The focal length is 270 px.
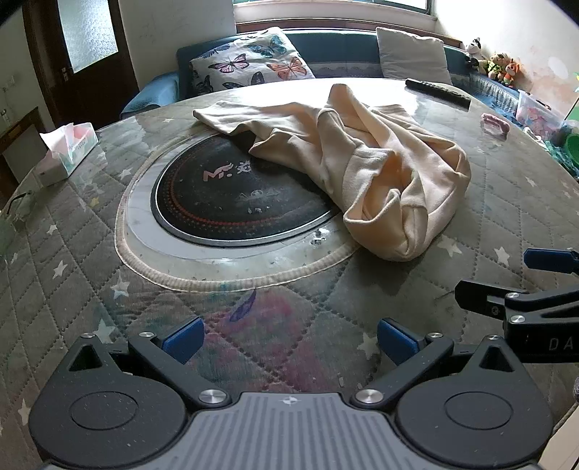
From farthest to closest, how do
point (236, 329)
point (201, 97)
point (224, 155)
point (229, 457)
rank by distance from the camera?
point (201, 97) → point (224, 155) → point (236, 329) → point (229, 457)

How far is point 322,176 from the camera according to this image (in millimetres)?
241

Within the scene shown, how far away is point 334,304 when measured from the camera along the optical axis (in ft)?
0.58

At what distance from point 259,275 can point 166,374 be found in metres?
0.13

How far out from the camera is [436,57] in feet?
4.43

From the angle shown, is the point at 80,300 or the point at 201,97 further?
the point at 201,97

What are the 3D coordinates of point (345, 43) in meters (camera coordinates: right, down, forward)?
(0.380, -1.448, 1.391)

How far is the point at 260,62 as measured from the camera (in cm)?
122.2

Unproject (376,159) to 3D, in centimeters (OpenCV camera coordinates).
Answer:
(7.3, -8.1, 21.1)

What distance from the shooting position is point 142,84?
56.72 inches

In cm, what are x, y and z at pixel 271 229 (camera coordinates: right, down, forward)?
(-1.6, -2.1, 22.7)

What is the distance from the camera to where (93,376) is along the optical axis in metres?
0.06

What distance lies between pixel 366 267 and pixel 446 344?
113mm

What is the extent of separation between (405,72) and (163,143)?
6.070 feet

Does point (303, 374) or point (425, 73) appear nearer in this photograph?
point (303, 374)

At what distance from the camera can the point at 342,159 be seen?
22.8 centimetres

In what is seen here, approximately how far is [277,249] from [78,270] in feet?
0.66

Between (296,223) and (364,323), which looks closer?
(364,323)

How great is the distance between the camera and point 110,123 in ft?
5.55

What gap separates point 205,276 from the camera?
198 mm

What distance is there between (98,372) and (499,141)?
0.57 m

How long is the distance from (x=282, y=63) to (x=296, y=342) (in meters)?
1.58

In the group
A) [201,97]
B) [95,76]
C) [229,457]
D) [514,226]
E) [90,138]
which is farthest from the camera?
[95,76]
